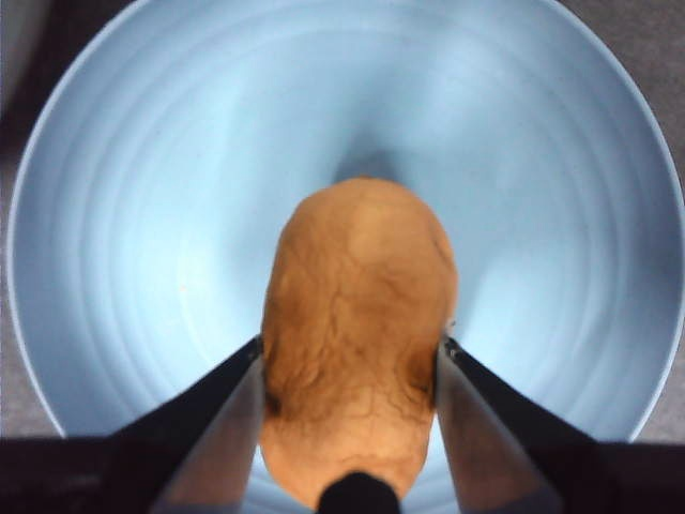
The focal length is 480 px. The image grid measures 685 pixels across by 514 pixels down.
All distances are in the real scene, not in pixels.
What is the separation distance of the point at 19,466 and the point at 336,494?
39 millimetres

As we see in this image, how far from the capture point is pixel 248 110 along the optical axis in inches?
5.77

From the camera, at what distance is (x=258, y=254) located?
0.159 m

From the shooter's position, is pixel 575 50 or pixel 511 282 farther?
pixel 511 282

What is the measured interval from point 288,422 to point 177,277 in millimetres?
70

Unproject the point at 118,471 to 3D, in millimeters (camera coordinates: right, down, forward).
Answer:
(-28, 26, 58)

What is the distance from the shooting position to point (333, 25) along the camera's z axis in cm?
13.6

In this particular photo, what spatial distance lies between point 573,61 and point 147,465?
138 millimetres

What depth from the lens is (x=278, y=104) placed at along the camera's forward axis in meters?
0.146

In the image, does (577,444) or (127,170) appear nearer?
(577,444)

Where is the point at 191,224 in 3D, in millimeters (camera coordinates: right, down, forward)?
(-52, -10, 156)

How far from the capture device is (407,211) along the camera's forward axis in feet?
0.388

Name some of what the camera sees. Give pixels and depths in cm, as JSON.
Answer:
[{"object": "potato", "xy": [359, 333], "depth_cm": 11.0}]

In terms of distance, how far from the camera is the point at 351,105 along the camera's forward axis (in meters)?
0.147

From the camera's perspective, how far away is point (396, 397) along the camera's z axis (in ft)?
0.365

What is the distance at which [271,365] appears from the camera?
117 millimetres

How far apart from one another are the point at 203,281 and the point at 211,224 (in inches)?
0.76

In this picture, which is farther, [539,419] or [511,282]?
[511,282]
